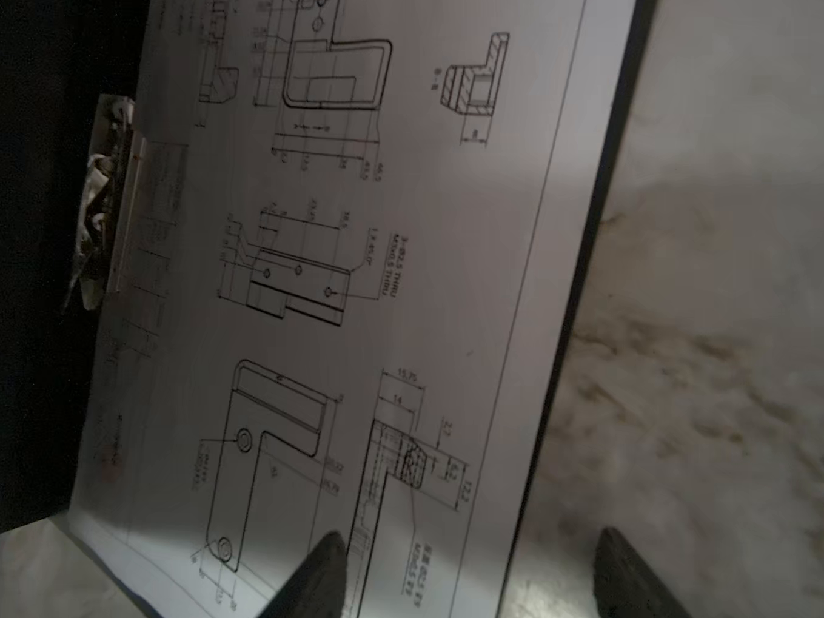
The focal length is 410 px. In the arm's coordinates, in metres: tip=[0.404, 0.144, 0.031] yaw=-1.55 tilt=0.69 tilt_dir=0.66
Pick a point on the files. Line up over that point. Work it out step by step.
Files: pixel (339, 312)
Spot straight below the gripper: (494, 524)
Gap right in the picture: about -0.051 m
Gap up in the picture: about 0.055 m
Picture right, in the arm's axes = (cos(yaw), sin(yaw)) = (cos(-1.55), sin(-1.55)) = (0.021, -1.000)
Picture up, in the arm's axes = (-sin(yaw), cos(yaw)) = (1.000, 0.021)
Move = gap right * picture right + gap up * picture up = -0.051 * (0.021, -1.000) + 0.055 * (1.000, 0.021) = (0.054, 0.052) m
Target = tip + move = (0.404, 0.144) + (0.054, 0.052) = (0.458, 0.196) m
Length of the move = sqrt(0.054^2 + 0.052^2) = 0.075 m
Lined up before the move (within 0.02 m)? 0.075 >= 0.02, so no
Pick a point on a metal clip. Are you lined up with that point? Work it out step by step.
Metal clip: pixel (106, 205)
Spot straight below the gripper: (494, 524)
Gap right in the picture: about -0.180 m
Gap up in the picture: about 0.105 m
Picture right, in the arm's axes = (cos(yaw), sin(yaw)) = (cos(-1.55), sin(-1.55)) = (0.021, -1.000)
Picture up, in the arm's axes = (-sin(yaw), cos(yaw)) = (1.000, 0.021)
Move = gap right * picture right + gap up * picture up = -0.180 * (0.021, -1.000) + 0.105 * (1.000, 0.021) = (0.101, 0.182) m
Target = tip + move = (0.404, 0.144) + (0.101, 0.182) = (0.505, 0.326) m
Length of the move = sqrt(0.101^2 + 0.182^2) = 0.208 m
Lined up (within 0.02 m)? 0.208 >= 0.02, so no
